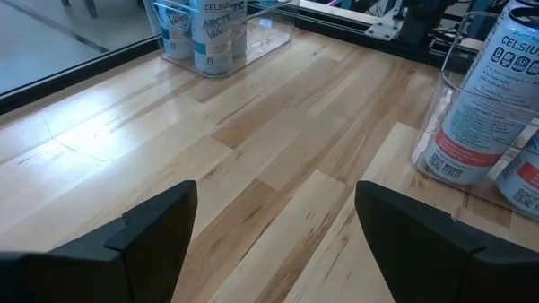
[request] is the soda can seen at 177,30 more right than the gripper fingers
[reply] No.
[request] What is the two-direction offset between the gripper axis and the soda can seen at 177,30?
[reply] Move 13.2 centimeters to the left and 6.7 centimeters up.
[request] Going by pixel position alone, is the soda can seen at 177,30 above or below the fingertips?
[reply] In the shot, the soda can seen at 177,30 is above the fingertips.
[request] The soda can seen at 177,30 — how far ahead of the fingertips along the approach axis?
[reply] 38.9 centimeters more.
